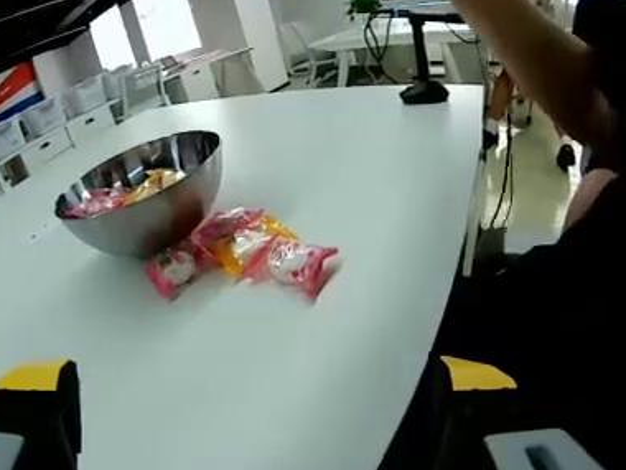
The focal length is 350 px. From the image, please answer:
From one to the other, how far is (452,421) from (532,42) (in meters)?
0.312

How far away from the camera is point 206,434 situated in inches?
7.09

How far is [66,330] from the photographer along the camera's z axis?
10.42 inches

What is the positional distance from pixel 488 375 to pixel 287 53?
490.2 centimetres

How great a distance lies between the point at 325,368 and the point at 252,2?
461.1cm

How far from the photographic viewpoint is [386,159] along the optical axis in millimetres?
436

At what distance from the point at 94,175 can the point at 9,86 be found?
8.168 meters

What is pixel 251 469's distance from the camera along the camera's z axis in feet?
0.525

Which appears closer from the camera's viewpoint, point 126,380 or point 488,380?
point 488,380

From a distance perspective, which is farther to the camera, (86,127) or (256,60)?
(256,60)

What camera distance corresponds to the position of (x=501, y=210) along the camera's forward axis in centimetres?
154.5

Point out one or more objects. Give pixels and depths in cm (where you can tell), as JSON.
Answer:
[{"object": "shiny round steel bowl", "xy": [142, 193]}, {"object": "white table", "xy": [376, 162], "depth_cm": 43.2}]

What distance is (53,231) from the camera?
17.80 inches

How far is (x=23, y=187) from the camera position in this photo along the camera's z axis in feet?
2.486

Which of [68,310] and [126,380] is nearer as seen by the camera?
[126,380]

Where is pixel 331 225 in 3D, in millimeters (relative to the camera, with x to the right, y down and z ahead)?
(19, -9, 339)

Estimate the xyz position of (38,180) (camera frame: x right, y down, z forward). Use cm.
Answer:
(-78.9, -14.1, 76.8)

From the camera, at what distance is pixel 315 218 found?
35.4cm
